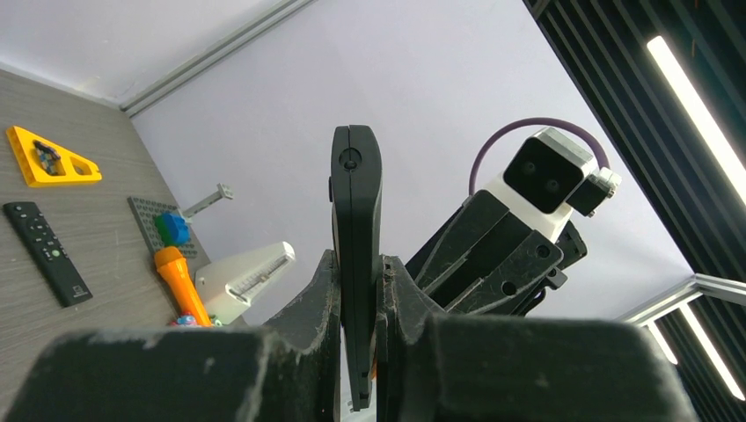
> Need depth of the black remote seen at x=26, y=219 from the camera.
Roughly 48.6 centimetres.
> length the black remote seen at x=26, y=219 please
My estimate is 15.1 centimetres.
